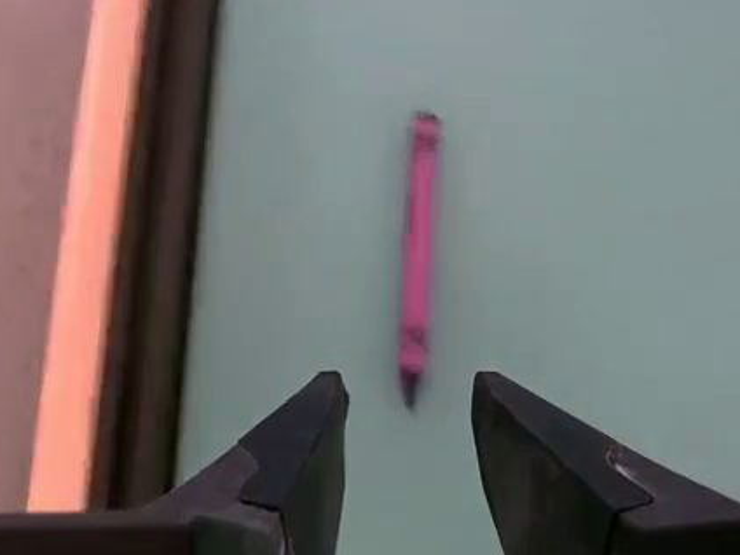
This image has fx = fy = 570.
Left/right offset of the purple crayon with respect to the end effector?
Answer: Just about 8mm right.
Report the distance the purple crayon lies ahead of the fingertips along the gripper's heading.
Answer: About 75mm.
